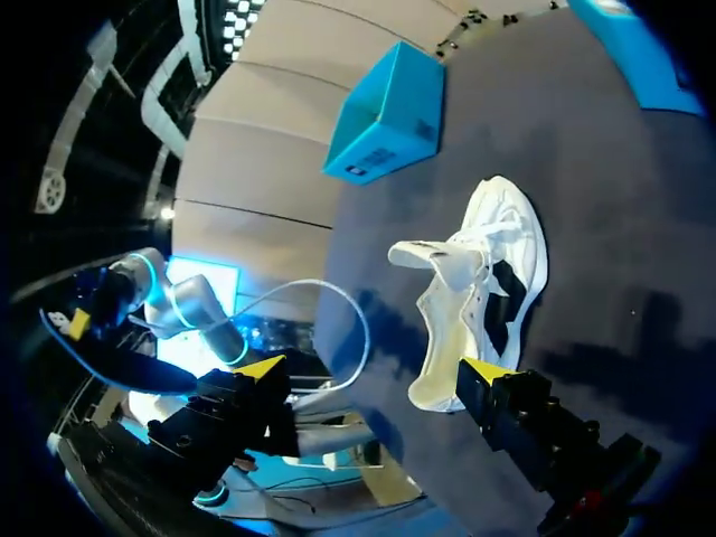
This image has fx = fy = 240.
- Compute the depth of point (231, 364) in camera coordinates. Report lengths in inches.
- 19.7 in
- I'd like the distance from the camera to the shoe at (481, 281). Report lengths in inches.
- 8.0 in
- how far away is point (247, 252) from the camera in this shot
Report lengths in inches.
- 68.0 in
